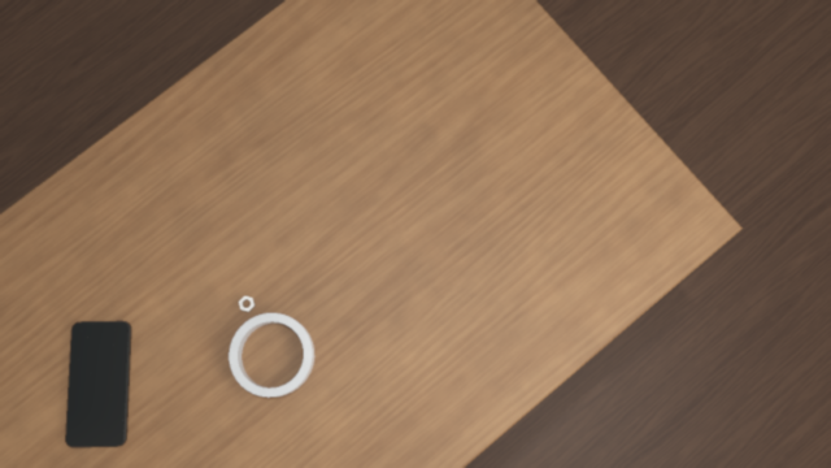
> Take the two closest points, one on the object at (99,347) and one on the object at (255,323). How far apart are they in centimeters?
12.0
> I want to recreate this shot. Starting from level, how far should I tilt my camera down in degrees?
80
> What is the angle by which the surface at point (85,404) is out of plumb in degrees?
90
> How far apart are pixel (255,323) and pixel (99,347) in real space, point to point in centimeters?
18.6
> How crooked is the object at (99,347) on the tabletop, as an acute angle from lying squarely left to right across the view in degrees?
89
